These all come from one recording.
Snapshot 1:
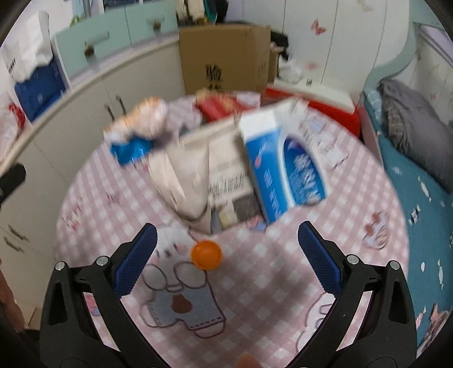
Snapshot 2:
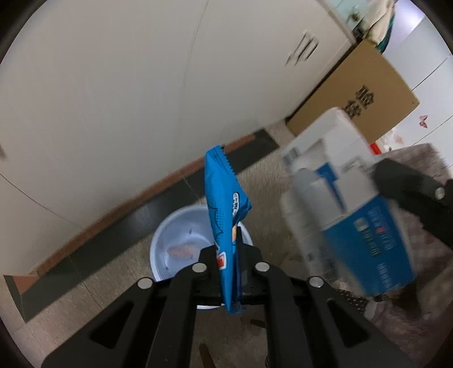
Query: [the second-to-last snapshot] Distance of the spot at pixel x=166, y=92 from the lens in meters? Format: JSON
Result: {"estimate_m": 0.886}
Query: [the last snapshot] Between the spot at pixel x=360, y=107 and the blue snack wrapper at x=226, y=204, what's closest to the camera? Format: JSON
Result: {"estimate": "blue snack wrapper at x=226, y=204"}
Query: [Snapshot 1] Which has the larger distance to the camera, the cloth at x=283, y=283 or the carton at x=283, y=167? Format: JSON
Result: {"estimate": "carton"}
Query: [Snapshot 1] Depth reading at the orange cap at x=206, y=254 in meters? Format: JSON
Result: {"estimate_m": 0.153}
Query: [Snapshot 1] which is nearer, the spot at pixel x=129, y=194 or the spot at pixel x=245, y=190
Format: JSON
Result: {"estimate": "spot at pixel x=245, y=190"}
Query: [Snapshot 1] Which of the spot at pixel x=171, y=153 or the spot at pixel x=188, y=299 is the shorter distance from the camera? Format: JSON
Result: {"estimate": "spot at pixel x=188, y=299"}
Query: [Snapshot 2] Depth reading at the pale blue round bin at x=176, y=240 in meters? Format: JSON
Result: {"estimate_m": 0.554}
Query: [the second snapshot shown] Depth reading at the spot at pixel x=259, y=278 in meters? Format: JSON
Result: {"estimate_m": 0.074}
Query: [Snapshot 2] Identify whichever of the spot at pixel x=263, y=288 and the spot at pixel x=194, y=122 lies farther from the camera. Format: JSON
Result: {"estimate": "spot at pixel x=194, y=122"}
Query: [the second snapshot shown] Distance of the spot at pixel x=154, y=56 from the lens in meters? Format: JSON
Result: {"estimate_m": 0.184}
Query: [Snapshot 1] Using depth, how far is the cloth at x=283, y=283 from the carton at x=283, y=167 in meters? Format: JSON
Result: {"estimate_m": 0.123}
